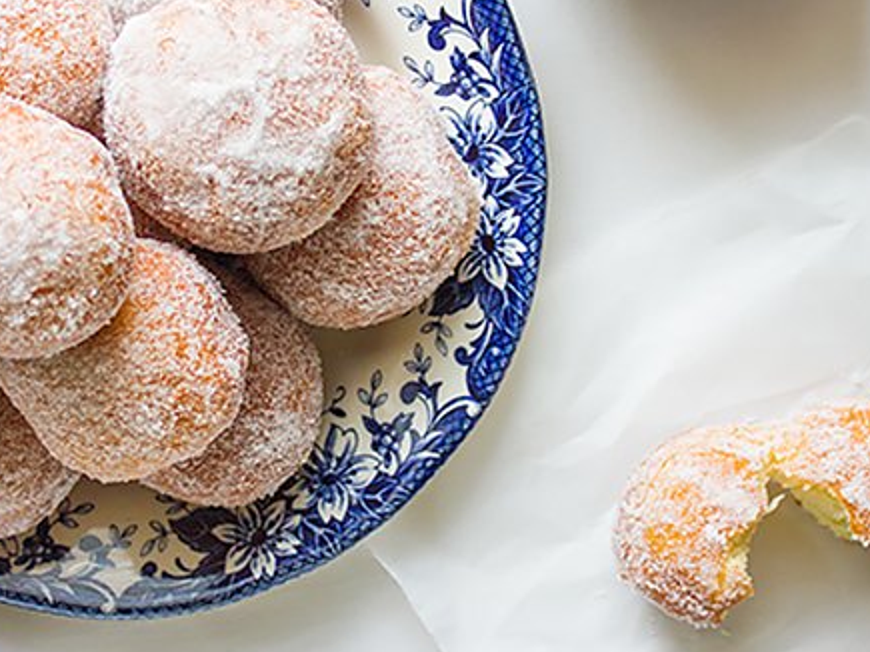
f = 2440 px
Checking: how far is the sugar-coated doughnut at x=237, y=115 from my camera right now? 549 mm.
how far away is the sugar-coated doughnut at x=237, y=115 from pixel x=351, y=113 28 mm.
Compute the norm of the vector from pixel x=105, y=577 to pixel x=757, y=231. 197 mm.
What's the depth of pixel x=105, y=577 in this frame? 638 mm.
